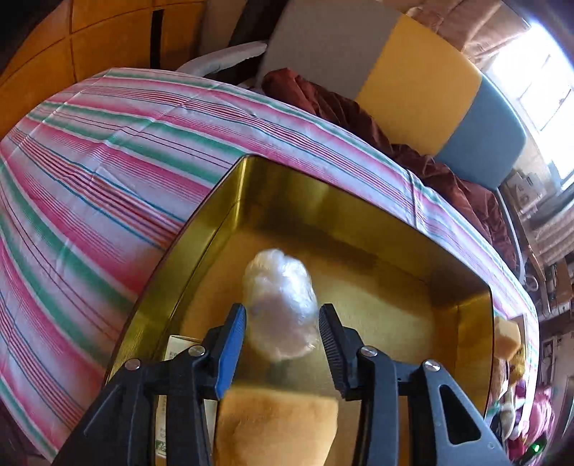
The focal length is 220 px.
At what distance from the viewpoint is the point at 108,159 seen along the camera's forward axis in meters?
0.170

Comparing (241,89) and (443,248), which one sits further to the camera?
(241,89)

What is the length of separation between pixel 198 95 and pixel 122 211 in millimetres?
221

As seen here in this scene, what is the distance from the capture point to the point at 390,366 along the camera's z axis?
6.4cm

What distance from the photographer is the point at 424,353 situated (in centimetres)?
16.1

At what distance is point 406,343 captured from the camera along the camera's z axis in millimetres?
161

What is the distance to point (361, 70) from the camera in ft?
1.719

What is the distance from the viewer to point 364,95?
588 millimetres

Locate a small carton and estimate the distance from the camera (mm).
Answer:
[175, 345], 96 mm

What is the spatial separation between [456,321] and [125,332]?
0.292 metres

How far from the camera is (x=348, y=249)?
18.6 centimetres

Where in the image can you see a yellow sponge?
(276, 427)

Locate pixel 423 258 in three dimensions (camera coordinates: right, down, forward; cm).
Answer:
(12.7, 0.8, 17.0)

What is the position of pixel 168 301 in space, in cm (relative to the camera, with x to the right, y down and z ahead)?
(-6.8, 3.0, 11.7)

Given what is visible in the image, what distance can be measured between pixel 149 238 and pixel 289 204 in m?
0.115

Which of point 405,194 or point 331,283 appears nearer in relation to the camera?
point 331,283

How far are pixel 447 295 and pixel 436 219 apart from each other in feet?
0.431

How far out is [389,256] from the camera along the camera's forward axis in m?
0.183

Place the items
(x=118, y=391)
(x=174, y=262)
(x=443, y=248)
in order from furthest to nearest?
1. (x=443, y=248)
2. (x=174, y=262)
3. (x=118, y=391)

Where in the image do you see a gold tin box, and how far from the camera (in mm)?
(230,222), 171 mm
